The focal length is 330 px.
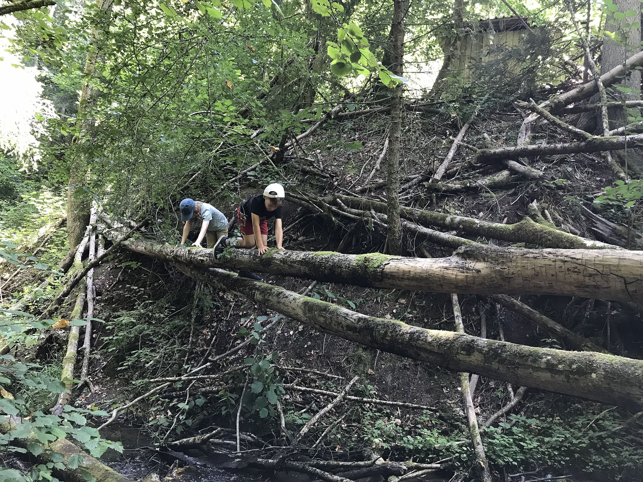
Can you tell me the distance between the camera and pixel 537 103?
27.9 feet

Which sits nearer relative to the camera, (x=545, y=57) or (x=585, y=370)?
(x=585, y=370)

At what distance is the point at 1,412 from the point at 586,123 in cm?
1074

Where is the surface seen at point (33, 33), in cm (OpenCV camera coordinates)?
(-280, -202, 324)

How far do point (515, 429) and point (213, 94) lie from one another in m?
5.95

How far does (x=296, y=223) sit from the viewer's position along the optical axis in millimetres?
7516

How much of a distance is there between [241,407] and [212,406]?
605 mm

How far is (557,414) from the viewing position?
161 inches

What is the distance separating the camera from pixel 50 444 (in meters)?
3.13

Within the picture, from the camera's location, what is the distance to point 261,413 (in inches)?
165

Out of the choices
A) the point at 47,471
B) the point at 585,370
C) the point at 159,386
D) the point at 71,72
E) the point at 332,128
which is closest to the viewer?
the point at 585,370

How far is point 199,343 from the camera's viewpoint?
6.30 meters

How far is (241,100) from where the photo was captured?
5129 mm

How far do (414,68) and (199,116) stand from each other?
362 centimetres

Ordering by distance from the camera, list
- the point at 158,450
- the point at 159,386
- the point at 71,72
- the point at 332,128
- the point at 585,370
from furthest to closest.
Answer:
1. the point at 332,128
2. the point at 159,386
3. the point at 158,450
4. the point at 71,72
5. the point at 585,370

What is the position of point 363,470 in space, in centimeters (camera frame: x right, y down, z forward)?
(47, 259, 375)

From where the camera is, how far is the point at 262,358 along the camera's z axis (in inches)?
193

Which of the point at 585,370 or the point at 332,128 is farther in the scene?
the point at 332,128

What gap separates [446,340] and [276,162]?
5.70m

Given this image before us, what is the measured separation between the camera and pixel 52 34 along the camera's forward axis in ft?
10.4

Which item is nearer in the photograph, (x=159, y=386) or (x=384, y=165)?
(x=159, y=386)

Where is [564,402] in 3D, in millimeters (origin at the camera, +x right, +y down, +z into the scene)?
(3040, 2026, 4180)

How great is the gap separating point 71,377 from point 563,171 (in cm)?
949
